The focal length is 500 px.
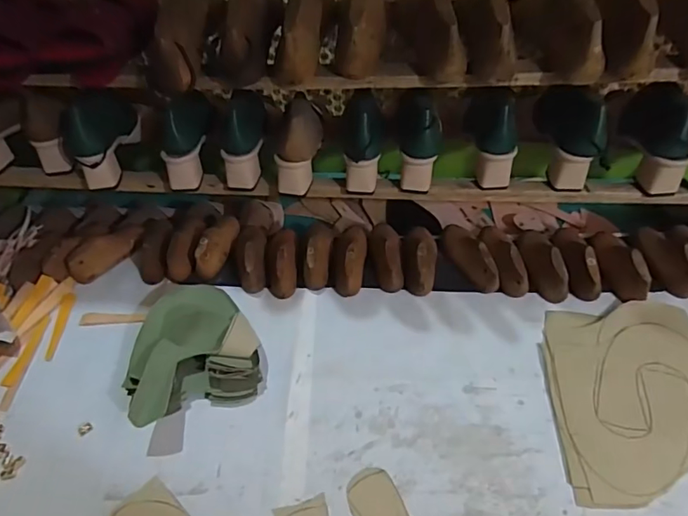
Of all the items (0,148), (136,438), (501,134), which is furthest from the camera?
(0,148)

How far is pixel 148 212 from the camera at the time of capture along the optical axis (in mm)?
943

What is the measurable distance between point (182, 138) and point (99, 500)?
19.35 inches

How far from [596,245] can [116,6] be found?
780mm

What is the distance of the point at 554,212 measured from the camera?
1084 millimetres

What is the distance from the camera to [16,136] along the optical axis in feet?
2.652

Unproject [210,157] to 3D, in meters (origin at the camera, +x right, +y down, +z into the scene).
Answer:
(-0.234, -0.175, 0.857)

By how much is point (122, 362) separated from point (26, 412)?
0.439ft

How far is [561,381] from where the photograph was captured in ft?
2.165

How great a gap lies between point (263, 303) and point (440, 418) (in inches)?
12.00

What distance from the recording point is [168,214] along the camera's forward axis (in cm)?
101.3

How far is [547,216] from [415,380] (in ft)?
1.888

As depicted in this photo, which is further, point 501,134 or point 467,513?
point 501,134

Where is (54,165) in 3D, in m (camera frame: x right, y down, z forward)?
(-0.482, -0.154, 0.806)

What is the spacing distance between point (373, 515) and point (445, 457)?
0.359 feet

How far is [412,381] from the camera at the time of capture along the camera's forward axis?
0.675 m

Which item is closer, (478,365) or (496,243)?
(478,365)

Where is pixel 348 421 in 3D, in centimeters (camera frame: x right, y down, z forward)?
(0.5, 20.8, 64.4)

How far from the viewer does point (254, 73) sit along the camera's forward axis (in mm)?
615

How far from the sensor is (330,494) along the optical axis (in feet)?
1.912

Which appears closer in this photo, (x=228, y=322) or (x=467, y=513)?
(x=467, y=513)

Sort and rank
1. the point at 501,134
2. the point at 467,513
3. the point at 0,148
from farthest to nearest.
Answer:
the point at 0,148, the point at 501,134, the point at 467,513

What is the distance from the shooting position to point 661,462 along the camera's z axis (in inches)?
23.34
